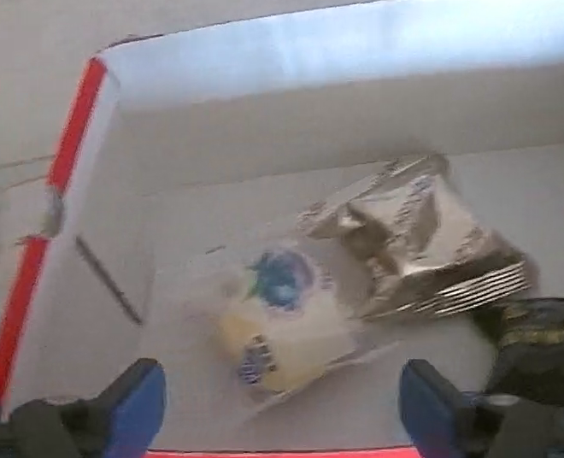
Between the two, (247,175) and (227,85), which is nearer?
(227,85)

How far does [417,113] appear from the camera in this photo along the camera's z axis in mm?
342

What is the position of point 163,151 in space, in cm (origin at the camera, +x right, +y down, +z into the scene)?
(-6.9, -4.5, 36.9)

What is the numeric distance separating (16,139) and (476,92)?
0.344 meters

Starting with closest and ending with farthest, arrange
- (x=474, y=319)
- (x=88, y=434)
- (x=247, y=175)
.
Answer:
(x=88, y=434) → (x=474, y=319) → (x=247, y=175)

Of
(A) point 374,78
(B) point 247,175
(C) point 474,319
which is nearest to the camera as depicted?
(C) point 474,319

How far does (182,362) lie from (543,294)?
18.5cm

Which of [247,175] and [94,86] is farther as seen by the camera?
[247,175]

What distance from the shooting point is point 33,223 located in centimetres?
40.7

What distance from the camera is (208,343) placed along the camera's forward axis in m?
0.322

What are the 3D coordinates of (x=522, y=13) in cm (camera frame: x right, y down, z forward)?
(11.9, -10.6, 28.6)

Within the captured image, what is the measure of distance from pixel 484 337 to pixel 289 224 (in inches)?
4.42

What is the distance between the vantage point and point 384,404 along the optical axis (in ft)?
0.924

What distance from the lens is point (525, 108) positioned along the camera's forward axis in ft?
1.093

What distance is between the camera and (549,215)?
326 millimetres

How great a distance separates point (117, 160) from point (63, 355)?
0.381 ft

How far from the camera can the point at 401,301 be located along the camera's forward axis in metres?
0.288

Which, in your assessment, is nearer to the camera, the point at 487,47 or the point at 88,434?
the point at 88,434

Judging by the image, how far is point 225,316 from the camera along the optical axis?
0.285 meters

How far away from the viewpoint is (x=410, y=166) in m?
0.322

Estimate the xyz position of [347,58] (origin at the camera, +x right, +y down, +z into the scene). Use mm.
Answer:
(33, -87, 318)

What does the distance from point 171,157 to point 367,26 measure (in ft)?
0.464

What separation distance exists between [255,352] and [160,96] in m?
0.154
